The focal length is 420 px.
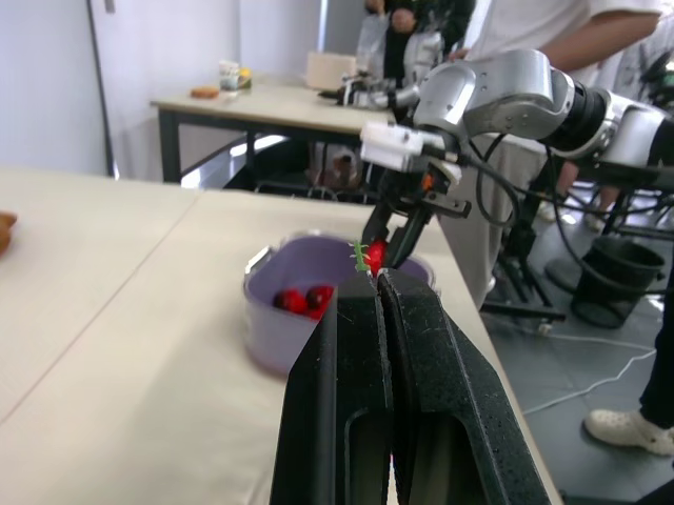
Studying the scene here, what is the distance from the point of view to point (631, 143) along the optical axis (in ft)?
1.161

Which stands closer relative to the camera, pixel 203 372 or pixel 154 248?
pixel 203 372

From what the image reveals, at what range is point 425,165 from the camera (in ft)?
1.082

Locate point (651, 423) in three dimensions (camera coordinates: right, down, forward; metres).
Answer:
(0.857, 0.474, 1.125)

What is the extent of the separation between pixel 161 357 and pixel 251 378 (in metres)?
0.081

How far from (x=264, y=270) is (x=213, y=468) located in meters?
0.159

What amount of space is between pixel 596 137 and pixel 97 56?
1.133 metres

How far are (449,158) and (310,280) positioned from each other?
0.180 meters

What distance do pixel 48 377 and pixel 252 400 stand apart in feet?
0.527

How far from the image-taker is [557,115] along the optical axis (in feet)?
1.122

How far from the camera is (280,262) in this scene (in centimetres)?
39.1

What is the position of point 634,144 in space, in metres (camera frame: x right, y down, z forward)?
(0.254, -0.092, 0.353)

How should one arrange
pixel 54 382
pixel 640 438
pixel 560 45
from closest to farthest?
1. pixel 54 382
2. pixel 560 45
3. pixel 640 438

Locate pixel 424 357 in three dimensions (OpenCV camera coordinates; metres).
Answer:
(0.013, 0.016, 0.063)

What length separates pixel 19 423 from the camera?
0.284m

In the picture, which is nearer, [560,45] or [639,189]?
[639,189]

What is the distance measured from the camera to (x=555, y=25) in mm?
880

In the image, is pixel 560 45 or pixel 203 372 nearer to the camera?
pixel 203 372

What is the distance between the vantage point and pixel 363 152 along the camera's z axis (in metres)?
0.321

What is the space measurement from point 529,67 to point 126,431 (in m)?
0.413

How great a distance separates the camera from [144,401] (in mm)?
311

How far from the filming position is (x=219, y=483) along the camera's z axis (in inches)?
10.19

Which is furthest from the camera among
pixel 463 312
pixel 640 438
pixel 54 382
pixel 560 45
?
pixel 640 438
